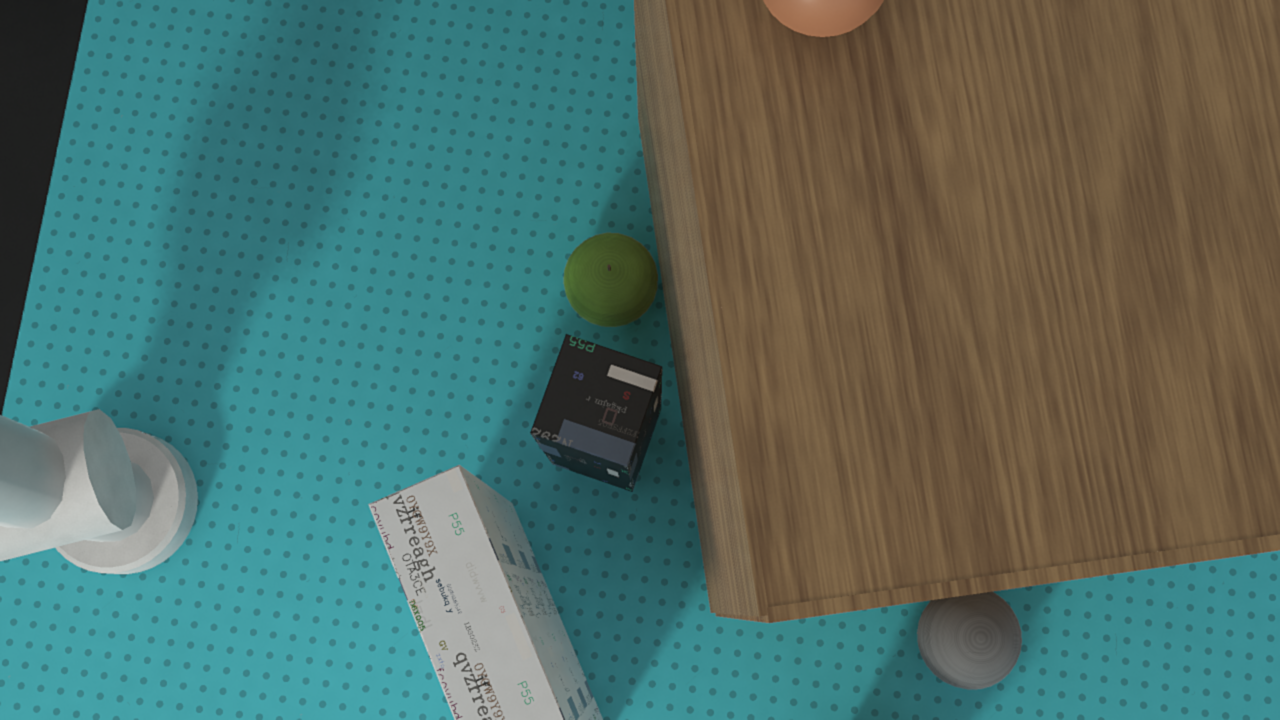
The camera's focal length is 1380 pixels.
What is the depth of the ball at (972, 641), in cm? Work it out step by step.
True span ≈ 7.1 cm
Endpoints: (919, 649), (1021, 635)
Span in pixels = √((1021 − 919)² + (649 − 635)²) = 103 px
Depth = focal length × true span / span in pixels = 1380 × 7.1 / 103 = 95.1 cm
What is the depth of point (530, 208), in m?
1.096
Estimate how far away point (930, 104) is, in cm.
58.9
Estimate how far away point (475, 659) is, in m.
0.749
